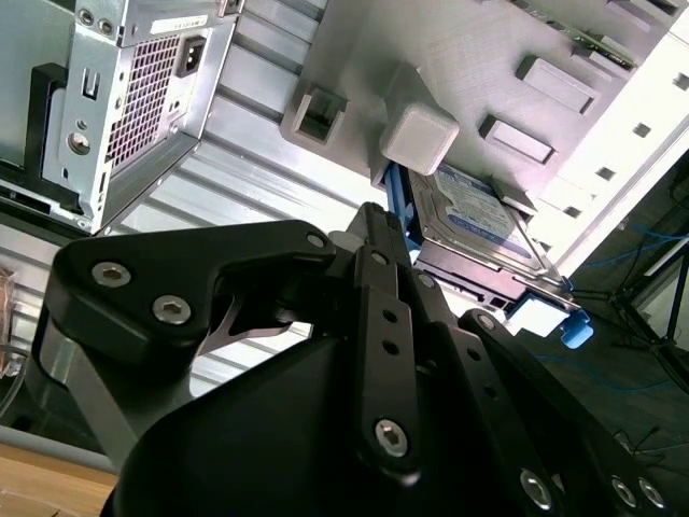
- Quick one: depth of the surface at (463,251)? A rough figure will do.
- Approx. 22 centimeters.
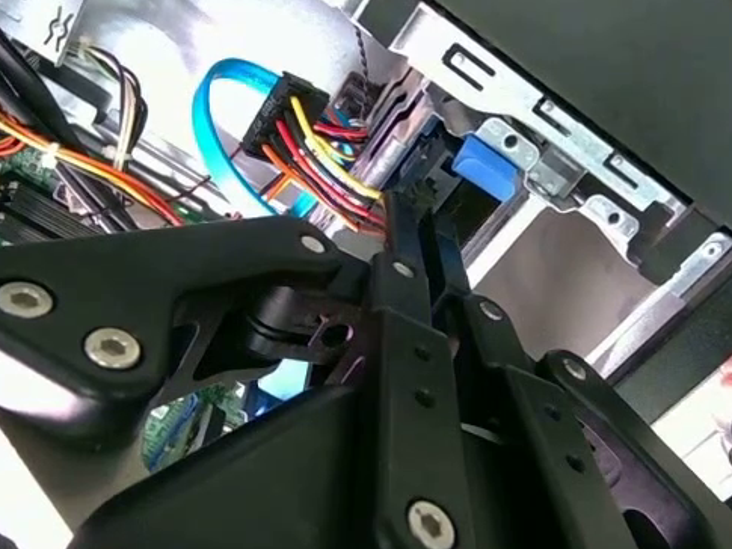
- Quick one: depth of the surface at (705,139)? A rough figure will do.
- Approx. 13 centimeters.
